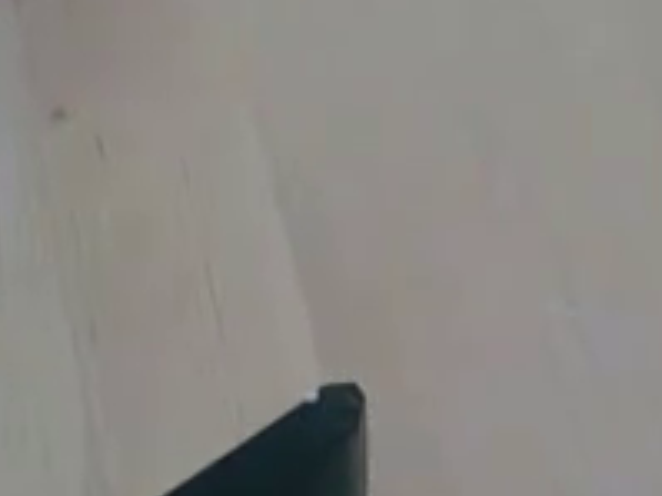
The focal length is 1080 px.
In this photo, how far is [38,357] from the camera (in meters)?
0.230

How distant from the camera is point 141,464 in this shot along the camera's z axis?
0.722 ft

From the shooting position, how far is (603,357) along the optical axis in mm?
227

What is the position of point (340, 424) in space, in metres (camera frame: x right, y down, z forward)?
(0.001, 0.015, 0.095)

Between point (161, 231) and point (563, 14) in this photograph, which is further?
point (563, 14)

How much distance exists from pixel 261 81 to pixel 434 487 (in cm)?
10.4

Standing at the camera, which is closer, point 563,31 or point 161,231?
point 161,231

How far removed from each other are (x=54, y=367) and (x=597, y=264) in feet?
0.384

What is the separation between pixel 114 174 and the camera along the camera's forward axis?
0.249 metres

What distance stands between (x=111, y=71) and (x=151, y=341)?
68 mm

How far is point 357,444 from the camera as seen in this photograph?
3.83 inches

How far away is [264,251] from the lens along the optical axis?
23.9 centimetres

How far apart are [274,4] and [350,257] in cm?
7.0

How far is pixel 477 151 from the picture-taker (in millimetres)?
249

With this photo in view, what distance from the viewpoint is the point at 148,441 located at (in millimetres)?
222

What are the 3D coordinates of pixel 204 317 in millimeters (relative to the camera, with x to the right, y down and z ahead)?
(-26, 15, 233)

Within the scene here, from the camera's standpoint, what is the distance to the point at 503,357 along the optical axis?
0.746ft

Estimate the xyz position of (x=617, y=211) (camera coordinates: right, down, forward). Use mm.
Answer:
(66, -8, 242)

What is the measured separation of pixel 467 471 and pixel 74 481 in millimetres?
77

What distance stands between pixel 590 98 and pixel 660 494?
0.315ft
